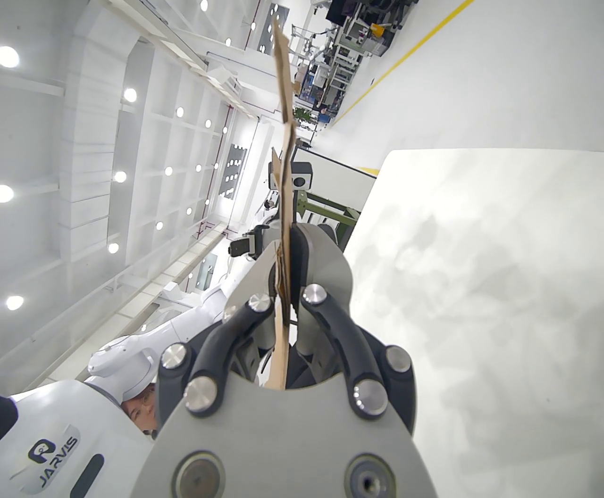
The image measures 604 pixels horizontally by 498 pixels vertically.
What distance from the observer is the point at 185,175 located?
5.649 m

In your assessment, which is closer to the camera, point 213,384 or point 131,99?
point 213,384

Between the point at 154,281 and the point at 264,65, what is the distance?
212.85 inches

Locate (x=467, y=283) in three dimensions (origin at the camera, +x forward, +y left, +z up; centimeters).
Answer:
(25.8, -20.1, -6.1)

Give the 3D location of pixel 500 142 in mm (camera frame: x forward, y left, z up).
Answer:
(978, -930, 415)

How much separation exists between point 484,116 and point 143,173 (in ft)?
17.525

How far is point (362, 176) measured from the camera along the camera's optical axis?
5.091 feet

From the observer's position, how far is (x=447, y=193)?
1.106 ft

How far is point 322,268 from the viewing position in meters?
0.099

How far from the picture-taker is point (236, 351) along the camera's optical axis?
68 mm

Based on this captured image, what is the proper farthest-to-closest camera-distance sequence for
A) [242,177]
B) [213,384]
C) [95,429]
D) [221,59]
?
[242,177] → [221,59] → [95,429] → [213,384]

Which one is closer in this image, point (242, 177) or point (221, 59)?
point (221, 59)

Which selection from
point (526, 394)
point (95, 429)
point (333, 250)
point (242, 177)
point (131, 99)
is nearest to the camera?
point (333, 250)

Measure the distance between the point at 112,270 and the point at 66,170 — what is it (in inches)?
82.59

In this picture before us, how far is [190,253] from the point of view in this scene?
6136 mm

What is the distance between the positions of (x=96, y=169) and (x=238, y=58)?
339.7 centimetres

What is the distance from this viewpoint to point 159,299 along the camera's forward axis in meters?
4.950

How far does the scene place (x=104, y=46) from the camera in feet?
10.211

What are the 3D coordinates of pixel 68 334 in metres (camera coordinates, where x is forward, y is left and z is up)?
(3.593, 4.123, -1.822)

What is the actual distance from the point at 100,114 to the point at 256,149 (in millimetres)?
3473

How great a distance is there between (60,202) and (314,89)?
16.622 ft

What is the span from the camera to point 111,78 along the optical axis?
340.2cm

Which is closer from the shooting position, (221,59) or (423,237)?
(423,237)
